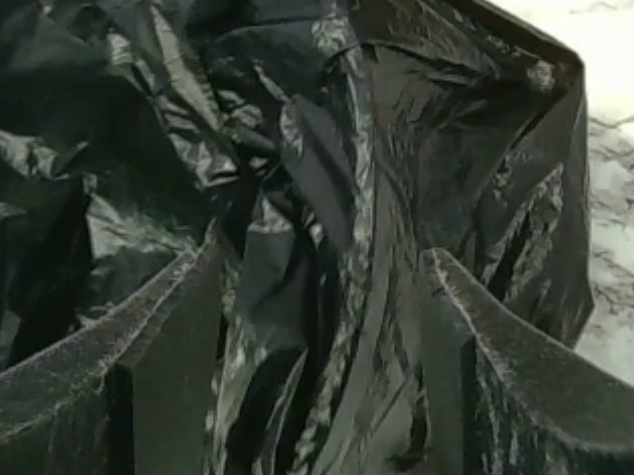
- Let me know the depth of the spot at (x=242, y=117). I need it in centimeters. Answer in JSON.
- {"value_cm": 21.7}
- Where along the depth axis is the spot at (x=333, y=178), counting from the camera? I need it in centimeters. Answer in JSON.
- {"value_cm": 18.0}
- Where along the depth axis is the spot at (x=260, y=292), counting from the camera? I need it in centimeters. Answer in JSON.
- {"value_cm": 18.9}
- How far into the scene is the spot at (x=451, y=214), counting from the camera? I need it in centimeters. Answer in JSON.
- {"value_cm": 21.4}
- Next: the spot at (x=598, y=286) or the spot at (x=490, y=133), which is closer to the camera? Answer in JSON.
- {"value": "spot at (x=490, y=133)"}
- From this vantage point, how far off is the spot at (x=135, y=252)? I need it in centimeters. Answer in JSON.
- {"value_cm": 32.8}
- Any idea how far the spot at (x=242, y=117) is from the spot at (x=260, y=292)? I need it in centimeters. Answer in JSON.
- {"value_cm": 5.4}
